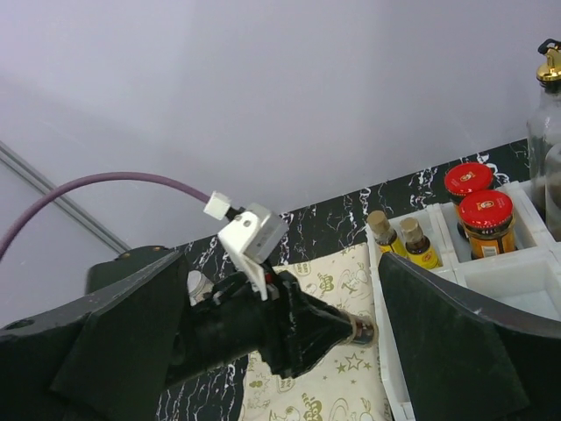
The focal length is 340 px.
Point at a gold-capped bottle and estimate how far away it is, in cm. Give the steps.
Location: (422, 253)
Opposite edges: (406, 251), (428, 239)
Apparent size = sqrt((428 - 406)**2 + (251 - 239)**2) = 25 px
Physical size ~ 3.5 cm
Distance from the camera = focal length * physical size / apparent size = 340 * 3.5 / 25 = 47.6 cm
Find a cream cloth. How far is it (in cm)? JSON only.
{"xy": [342, 389], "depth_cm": 48.9}
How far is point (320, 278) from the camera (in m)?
0.68
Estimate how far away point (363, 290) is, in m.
0.59
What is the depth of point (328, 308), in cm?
38.2
